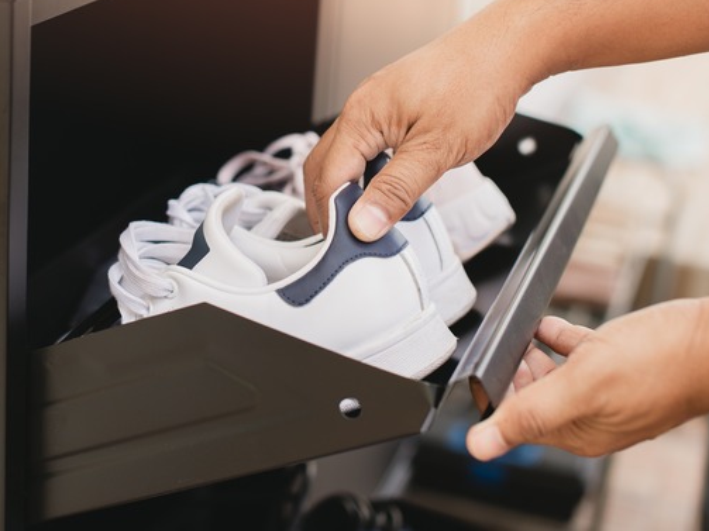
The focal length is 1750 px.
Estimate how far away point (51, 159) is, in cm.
145.2
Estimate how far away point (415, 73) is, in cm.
124.6
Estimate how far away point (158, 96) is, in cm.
156.1
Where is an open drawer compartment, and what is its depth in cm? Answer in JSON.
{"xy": [286, 380], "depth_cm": 106.6}
